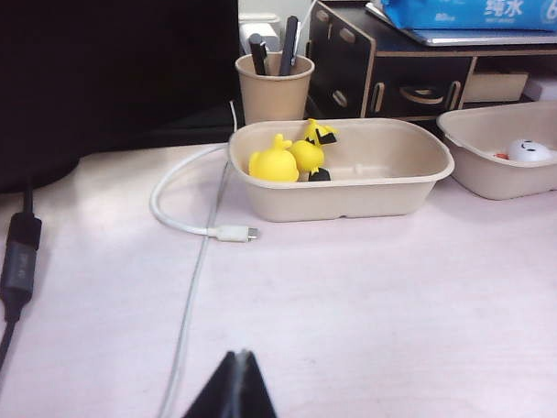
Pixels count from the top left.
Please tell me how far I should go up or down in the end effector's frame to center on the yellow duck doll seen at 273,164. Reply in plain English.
For the arm to point straight at the yellow duck doll seen at 273,164, its up/down shift in the gripper's own frame is 0.056 m down.
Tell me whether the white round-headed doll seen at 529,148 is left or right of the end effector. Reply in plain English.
Pretty sure it's right.
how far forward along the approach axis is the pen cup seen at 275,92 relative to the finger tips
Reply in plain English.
Roughly 0.307 m.
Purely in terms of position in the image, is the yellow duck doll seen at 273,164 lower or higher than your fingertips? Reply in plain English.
The yellow duck doll seen at 273,164 is higher in the image.
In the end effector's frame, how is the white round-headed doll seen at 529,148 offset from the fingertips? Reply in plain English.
Move the gripper 0.227 m to the right, 0.063 m down and 0.287 m forward.
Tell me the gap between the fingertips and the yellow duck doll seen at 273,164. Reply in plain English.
Estimated at 0.244 m.
